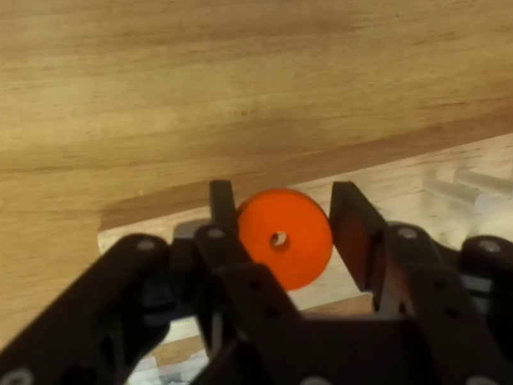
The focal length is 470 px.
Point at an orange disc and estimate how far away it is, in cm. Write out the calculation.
Pixel: (284, 226)
Endpoints: (250, 197), (323, 270)
Size in the image = sqrt((323 - 250)^2 + (270 - 197)^2) = 103 px
True size ≈ 3.7 cm
Distance = focal length * true size / size in the image = 470 * 3.7 / 103 = 16.9 cm
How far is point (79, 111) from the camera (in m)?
0.199
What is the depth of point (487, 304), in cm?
11.6
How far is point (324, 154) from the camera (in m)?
0.207
